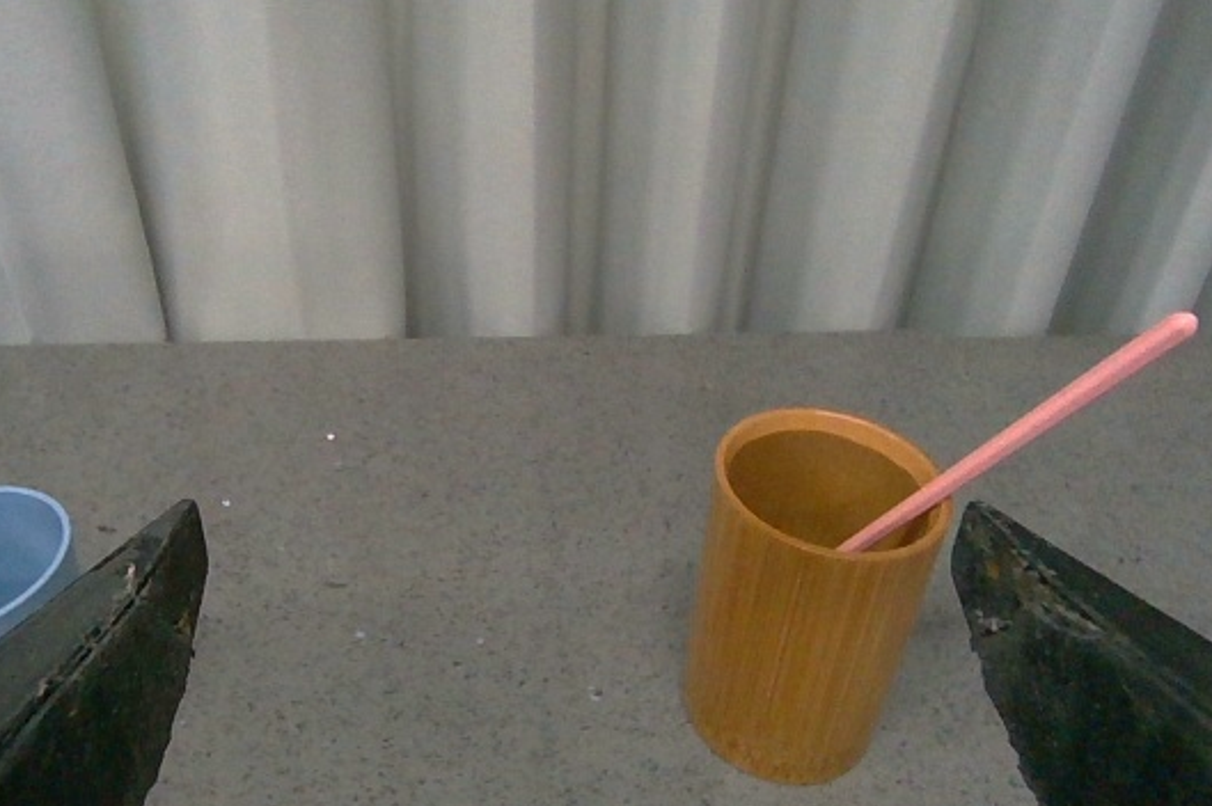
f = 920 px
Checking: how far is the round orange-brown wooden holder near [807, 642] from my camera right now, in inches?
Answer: about 12.8 in
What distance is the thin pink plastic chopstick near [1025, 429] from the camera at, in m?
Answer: about 0.300 m
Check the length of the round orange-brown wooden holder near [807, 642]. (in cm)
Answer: about 14.9 cm
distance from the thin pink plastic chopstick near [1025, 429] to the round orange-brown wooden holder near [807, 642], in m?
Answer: about 0.105 m
